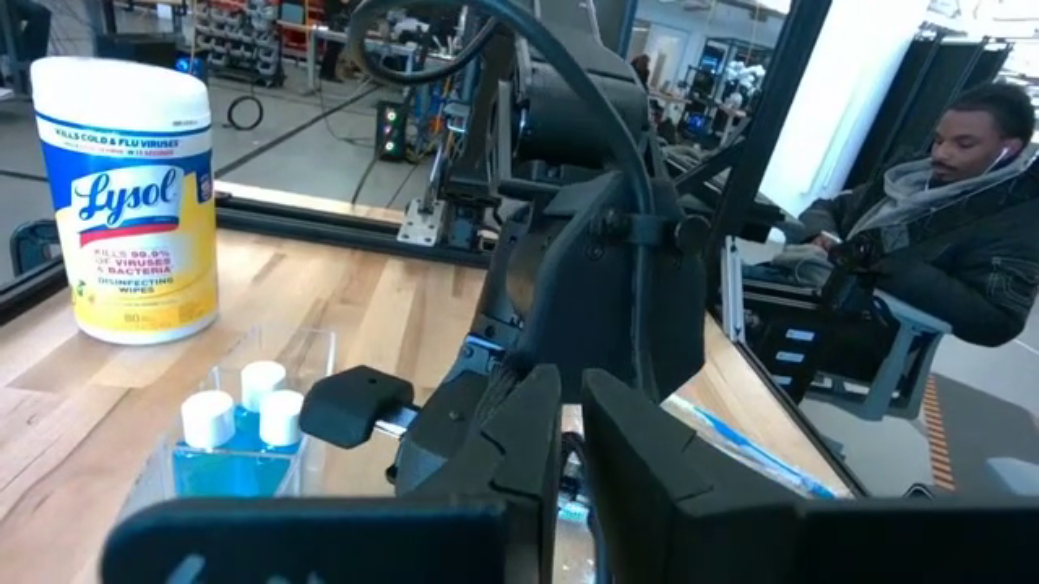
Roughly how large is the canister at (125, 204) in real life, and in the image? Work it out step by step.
Actual span ≈ 22.0 cm
Edges: (119, 61), (131, 344)
Span in the image = √((131 - 119)² + (344 - 61)²) = 283 px
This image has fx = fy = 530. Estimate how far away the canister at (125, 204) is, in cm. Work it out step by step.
Distance = focal length × actual span / span in the image = 530 × 22.0 / 283 = 41.2 cm
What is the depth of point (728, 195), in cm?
70.7
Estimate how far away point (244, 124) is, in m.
4.031
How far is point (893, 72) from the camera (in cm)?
351.8
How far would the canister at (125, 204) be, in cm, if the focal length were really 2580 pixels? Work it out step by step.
Distance = focal length × actual span / span in the image = 2580 × 22.0 / 283 = 200.6 cm
